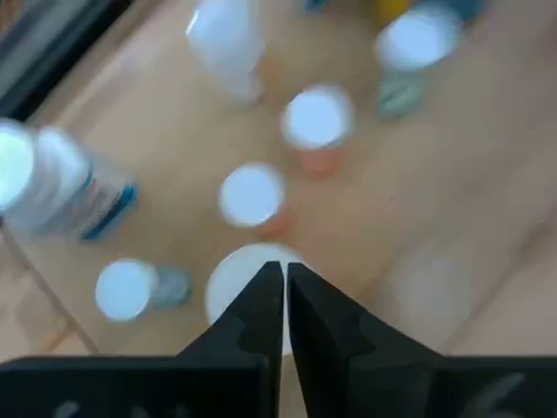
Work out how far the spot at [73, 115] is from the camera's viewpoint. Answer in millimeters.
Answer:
300 mm, roughly.
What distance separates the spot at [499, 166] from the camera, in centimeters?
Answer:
I'd say 25.9 cm.
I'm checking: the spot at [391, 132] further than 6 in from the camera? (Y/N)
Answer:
Y
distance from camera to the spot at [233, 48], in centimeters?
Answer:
That's 18.1 cm.
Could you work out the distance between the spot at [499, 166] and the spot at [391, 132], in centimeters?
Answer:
Roughly 8.8 cm.
